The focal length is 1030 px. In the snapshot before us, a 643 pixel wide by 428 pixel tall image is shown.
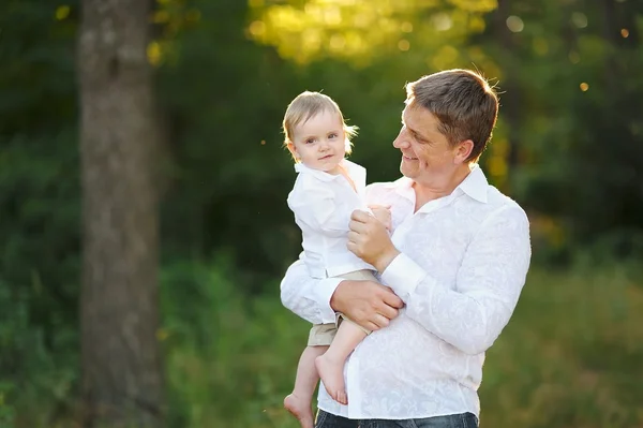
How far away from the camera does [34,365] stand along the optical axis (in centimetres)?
681

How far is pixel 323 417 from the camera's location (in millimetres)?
2703

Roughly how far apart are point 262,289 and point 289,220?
32.4 inches

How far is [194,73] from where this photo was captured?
10.5m

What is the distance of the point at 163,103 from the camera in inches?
427

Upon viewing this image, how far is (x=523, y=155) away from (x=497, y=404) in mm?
15299

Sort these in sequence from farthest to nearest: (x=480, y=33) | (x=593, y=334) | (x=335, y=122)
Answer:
(x=480, y=33), (x=593, y=334), (x=335, y=122)

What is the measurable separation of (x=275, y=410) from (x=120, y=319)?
61.5 inches

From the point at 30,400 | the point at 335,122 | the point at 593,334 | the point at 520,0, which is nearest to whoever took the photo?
the point at 335,122

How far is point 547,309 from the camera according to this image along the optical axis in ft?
39.2

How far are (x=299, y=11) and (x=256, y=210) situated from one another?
2.23 meters

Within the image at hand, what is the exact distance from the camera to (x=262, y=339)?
9.18 metres

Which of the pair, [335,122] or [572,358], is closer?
[335,122]

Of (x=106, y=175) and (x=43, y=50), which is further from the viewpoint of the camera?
(x=43, y=50)

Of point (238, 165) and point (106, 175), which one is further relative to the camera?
point (238, 165)

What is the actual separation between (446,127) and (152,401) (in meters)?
4.59

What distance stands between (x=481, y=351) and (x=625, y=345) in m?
8.05

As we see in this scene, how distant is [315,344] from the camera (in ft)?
9.07

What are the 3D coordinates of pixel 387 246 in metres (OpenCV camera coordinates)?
(0.16, 0.08, 2.48)

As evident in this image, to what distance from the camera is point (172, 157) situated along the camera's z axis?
11.1 meters

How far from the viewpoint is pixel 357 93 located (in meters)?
10.9

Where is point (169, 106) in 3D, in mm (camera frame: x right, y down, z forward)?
(-1604, -1133, 10945)

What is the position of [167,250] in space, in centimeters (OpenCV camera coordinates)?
(-164, 39, 1102)
